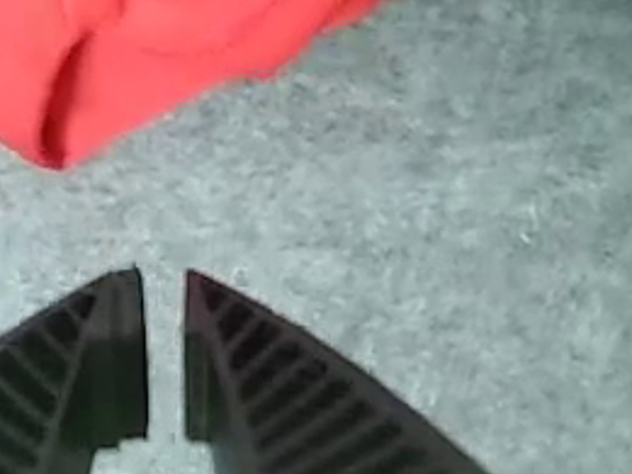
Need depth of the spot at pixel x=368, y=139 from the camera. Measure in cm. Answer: 24.8cm
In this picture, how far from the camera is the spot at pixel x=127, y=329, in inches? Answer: 4.9in
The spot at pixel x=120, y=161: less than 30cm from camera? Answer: yes
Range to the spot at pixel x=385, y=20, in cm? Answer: 24.2cm
